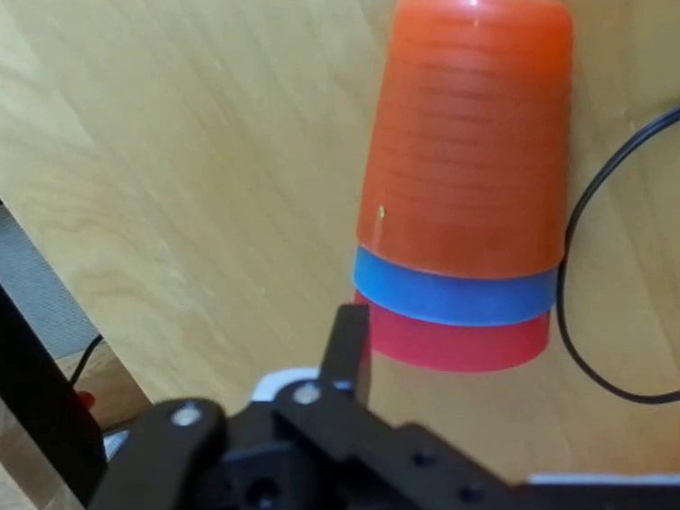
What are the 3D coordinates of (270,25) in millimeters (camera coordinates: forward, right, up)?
(265, -26, 89)

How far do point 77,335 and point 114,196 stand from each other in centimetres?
121.8

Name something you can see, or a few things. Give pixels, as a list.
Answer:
- black cable [599, 178]

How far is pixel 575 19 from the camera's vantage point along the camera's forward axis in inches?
9.10

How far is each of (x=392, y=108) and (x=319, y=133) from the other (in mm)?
74

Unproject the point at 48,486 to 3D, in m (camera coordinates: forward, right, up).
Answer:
(0.511, -0.209, -0.168)

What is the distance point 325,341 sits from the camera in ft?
1.07

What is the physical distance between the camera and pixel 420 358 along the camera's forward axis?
218 mm

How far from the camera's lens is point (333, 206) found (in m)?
0.29

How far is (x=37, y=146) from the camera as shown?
1.054 ft

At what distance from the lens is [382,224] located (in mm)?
215

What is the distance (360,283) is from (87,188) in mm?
160

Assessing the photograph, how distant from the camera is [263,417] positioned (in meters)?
0.12

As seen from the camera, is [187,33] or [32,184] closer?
[187,33]

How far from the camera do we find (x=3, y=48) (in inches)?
11.92

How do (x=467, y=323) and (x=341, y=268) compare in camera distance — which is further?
(x=341, y=268)

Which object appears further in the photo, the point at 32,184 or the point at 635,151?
the point at 32,184

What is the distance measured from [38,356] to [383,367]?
0.33 metres
